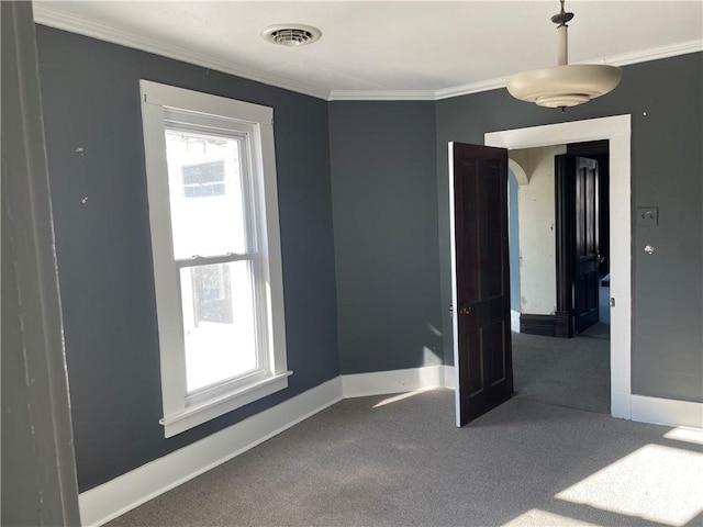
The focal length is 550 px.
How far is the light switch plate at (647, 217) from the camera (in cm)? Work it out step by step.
Edges: (637, 216), (658, 216)
Physical span ≈ 14.6 cm
Span in pixels = 658 − 637 = 21 px
Depth = focal length × physical span / span in pixels = 550 × 14.6 / 21 = 382.4 cm
